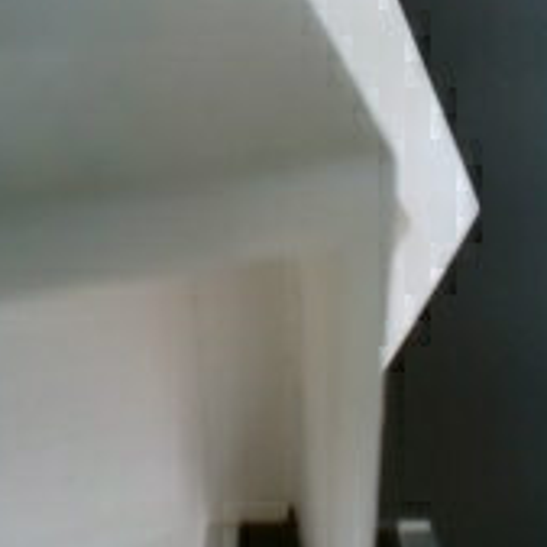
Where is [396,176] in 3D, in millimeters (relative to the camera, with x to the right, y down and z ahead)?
(40, -18, 165)

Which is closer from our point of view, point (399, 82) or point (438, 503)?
point (399, 82)

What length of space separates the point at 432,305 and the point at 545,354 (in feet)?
0.247

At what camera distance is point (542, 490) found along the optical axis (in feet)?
0.945

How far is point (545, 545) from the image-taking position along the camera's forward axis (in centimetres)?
30.4

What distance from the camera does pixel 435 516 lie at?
0.875ft

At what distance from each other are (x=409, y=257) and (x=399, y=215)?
0.012 metres

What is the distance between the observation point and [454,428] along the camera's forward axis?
254mm

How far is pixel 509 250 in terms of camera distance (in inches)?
9.11

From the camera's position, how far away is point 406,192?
0.549ft

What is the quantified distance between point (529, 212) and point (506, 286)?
2.2cm

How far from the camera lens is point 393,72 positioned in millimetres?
156

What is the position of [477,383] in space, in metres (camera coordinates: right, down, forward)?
(0.100, 0.030, 0.249)

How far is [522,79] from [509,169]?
22 mm

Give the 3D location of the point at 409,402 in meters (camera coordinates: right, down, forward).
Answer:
(0.064, 0.034, 0.240)

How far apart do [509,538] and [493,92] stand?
0.525 feet

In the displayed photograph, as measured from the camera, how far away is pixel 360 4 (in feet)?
0.485

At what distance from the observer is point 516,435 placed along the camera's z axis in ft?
0.879

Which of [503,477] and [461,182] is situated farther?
[503,477]

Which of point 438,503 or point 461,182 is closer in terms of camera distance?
point 461,182

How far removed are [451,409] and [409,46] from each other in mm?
129
